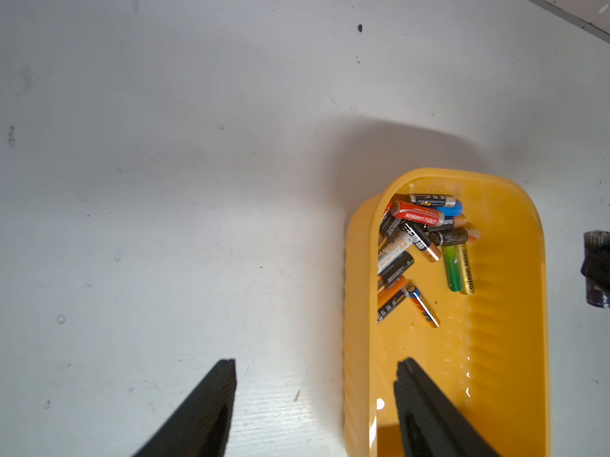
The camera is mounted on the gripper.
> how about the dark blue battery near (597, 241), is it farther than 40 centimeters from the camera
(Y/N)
N
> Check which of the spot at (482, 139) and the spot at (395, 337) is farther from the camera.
the spot at (482, 139)
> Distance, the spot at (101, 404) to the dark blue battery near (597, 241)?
roughly 33.9 centimeters
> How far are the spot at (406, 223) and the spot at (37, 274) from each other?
roughly 26.2 centimeters
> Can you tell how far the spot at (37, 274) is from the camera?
roughly 16.6 centimeters
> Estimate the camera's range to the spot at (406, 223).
roughly 22.3 centimeters
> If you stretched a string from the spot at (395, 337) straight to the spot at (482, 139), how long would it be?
roughly 22.1 centimeters
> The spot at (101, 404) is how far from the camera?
roughly 17.3 centimeters
